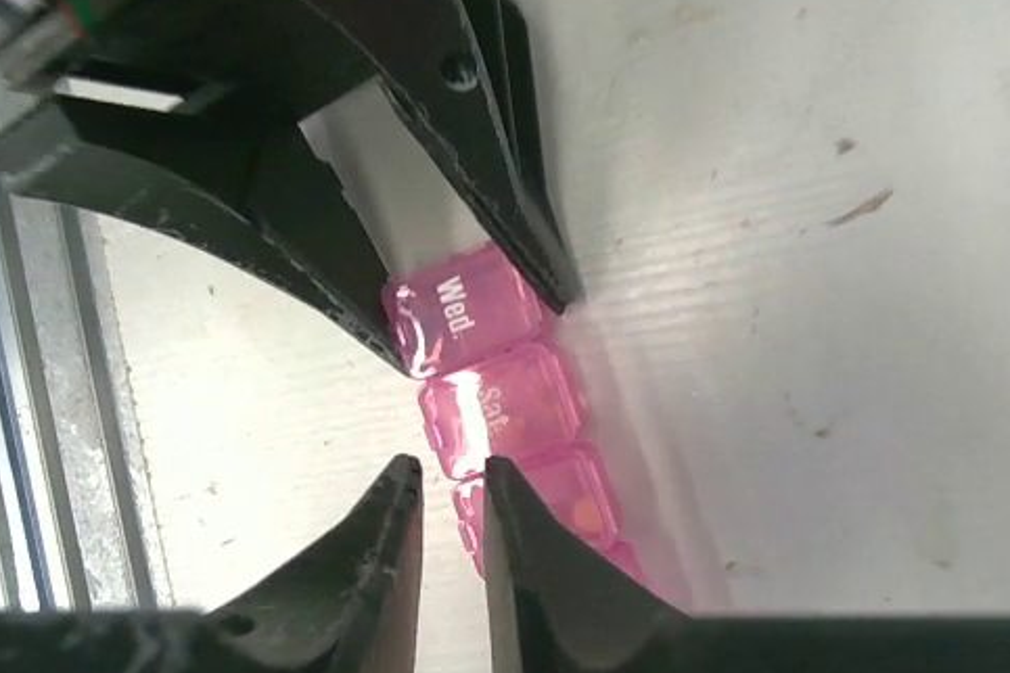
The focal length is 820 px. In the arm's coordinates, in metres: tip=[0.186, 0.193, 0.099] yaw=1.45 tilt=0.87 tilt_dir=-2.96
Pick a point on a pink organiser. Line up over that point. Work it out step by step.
Pink organiser: at (571, 481)
Spot straight below the gripper: (542, 430)
Offset right in the picture ≈ 0.008 m
Offset up in the picture ≈ -0.013 m
Picture right, in the arm's axes = (cos(yaw), sin(yaw)) = (cos(1.45), sin(1.45)) = (0.121, 0.993)
Picture up, in the arm's axes = (-sin(yaw), cos(yaw)) = (-0.993, 0.121)
Move = offset right * picture right + offset up * picture up = 0.008 * (0.121, 0.993) + (-0.013) * (-0.993, 0.121) = (0.014, 0.006) m
Target = tip + move = (0.186, 0.193) + (0.014, 0.006) = (0.200, 0.199) m
Distance to move = sqrt(0.014^2 + 0.006^2) = 0.015 m
Already lined up (within 0.02 m)? 0.015 < 0.02, so yes
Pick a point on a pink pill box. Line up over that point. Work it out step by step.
Pink pill box: at (469, 308)
Spot straight below the gripper: (542, 430)
Offset right in the picture ≈ -0.020 m
Offset up in the picture ≈ 0.032 m
Picture right, in the arm's axes = (cos(yaw), sin(yaw)) = (cos(1.45), sin(1.45)) = (0.121, 0.993)
Picture up, in the arm's axes = (-sin(yaw), cos(yaw)) = (-0.993, 0.121)
Move = offset right * picture right + offset up * picture up = -0.020 * (0.121, 0.993) + 0.032 * (-0.993, 0.121) = (-0.034, -0.016) m
Target = tip + move = (0.186, 0.193) + (-0.034, -0.016) = (0.152, 0.177) m
Distance to move = sqrt((-0.034)^2 + (-0.016)^2) = 0.038 m
Already lined up (within 0.02 m)? 0.038 >= 0.02, so no
